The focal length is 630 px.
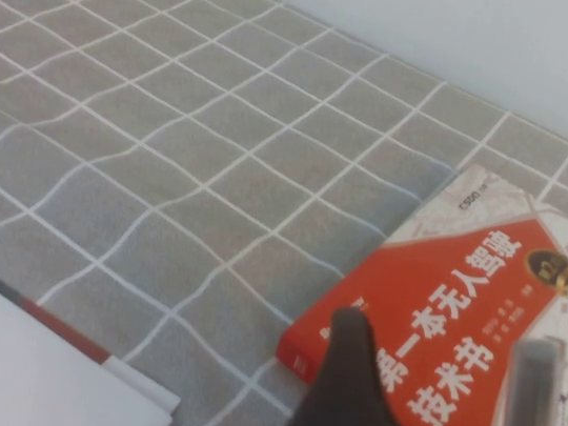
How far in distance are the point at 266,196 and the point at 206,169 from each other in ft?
0.125

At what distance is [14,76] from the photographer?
394 millimetres

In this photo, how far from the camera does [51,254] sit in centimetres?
29.6

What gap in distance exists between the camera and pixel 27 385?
0.245 metres

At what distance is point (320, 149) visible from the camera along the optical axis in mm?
382

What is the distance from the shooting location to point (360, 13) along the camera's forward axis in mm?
485

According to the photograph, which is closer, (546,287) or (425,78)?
(546,287)

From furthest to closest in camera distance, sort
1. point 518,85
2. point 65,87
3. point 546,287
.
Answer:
point 518,85 → point 65,87 → point 546,287

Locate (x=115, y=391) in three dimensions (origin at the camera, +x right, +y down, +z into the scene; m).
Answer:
(-0.066, 0.070, 0.248)

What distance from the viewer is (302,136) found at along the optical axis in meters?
0.390

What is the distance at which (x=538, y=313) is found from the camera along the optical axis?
0.291 meters

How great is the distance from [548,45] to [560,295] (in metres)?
0.186

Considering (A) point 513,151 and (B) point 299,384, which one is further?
(A) point 513,151

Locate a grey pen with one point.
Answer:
(531, 400)

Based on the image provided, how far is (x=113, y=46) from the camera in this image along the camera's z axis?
0.434 meters

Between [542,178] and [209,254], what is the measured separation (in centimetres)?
21.2

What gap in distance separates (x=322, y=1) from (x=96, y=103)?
0.208 meters

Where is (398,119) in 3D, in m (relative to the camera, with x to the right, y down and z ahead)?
(0.074, -0.061, 0.417)
